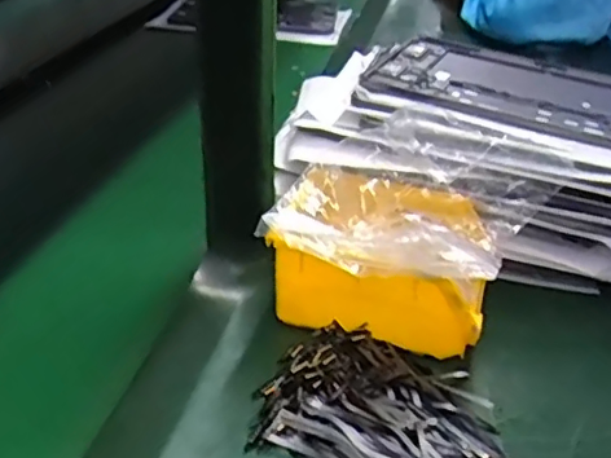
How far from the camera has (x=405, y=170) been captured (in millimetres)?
495

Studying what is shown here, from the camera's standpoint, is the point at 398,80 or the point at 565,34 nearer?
the point at 398,80

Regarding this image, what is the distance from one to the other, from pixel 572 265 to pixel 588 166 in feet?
0.253

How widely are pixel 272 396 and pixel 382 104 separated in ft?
0.750

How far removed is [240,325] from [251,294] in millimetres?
32

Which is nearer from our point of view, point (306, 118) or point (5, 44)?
point (306, 118)

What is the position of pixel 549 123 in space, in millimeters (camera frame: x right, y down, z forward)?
(178, -77, 528)

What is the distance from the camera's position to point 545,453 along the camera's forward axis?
413 mm

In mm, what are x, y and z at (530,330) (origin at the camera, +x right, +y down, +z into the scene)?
(159, 72, 515)

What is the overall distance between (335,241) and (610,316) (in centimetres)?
22.3

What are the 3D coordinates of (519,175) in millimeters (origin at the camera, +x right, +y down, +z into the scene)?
(147, -37, 498)

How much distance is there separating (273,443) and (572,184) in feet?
0.860

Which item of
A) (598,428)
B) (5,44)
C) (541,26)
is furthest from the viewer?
(5,44)

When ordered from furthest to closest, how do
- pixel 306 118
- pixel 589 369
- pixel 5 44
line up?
1. pixel 5 44
2. pixel 306 118
3. pixel 589 369

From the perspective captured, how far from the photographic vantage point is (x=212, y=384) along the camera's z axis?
440 millimetres

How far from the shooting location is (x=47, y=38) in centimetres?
149.5

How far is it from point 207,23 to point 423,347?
0.246m

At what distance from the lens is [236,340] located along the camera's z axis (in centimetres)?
47.6

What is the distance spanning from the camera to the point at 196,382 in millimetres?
442

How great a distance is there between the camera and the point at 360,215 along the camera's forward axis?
467 mm

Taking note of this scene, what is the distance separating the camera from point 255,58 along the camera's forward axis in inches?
18.38

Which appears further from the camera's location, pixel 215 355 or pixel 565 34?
pixel 565 34

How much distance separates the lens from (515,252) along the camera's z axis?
529mm
